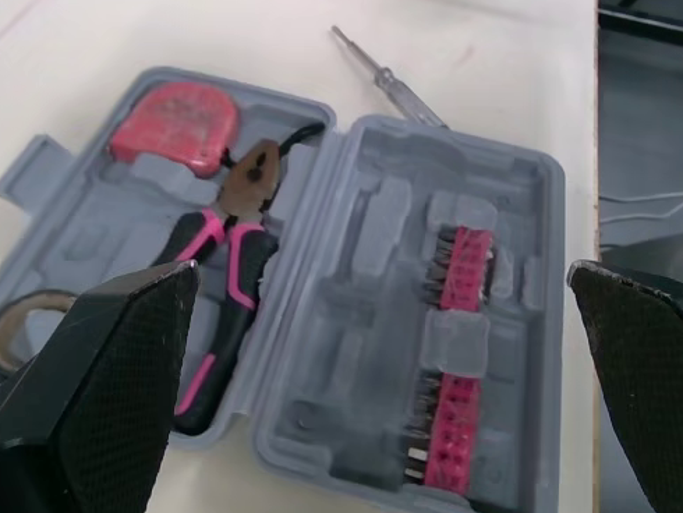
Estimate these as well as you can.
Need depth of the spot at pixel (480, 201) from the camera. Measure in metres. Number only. 0.287
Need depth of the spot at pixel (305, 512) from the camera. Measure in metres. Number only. 0.213
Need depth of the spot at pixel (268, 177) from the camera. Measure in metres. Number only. 0.284
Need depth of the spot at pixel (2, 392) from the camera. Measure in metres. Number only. 0.062
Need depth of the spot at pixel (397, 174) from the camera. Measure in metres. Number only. 0.296
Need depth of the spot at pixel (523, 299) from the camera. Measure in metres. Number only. 0.262
